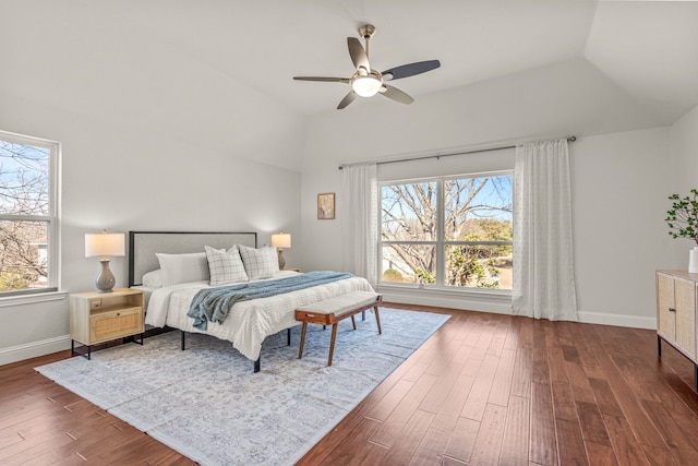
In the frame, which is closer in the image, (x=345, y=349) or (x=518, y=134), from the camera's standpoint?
(x=345, y=349)

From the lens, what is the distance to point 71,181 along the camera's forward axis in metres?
3.53

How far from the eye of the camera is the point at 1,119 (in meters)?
3.08

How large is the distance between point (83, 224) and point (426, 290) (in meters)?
4.72

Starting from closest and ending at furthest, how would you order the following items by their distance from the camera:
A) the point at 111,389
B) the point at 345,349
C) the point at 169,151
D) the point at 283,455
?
the point at 283,455
the point at 111,389
the point at 345,349
the point at 169,151

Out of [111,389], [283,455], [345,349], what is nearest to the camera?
[283,455]

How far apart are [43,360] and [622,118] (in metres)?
6.85

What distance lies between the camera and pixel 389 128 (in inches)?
211

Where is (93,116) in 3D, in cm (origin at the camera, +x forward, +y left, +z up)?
(371, 280, 128)

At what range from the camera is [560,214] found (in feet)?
15.0

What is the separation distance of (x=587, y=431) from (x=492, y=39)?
339 centimetres

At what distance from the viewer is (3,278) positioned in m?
3.20

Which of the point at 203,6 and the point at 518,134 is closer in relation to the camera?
the point at 203,6

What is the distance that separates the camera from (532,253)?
4715 millimetres

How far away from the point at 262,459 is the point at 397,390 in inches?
45.3

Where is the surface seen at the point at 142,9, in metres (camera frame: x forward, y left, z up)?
(2.91, 1.78, 1.93)

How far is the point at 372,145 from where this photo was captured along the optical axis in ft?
18.8

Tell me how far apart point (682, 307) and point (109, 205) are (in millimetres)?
5599

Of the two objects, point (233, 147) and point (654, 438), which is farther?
point (233, 147)

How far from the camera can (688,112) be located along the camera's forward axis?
3.67m

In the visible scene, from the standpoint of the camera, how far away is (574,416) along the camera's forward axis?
218 cm

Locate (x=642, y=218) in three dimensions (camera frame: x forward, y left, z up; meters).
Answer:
(4.22, -3.67, 0.18)

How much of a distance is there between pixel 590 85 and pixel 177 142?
5.22 meters
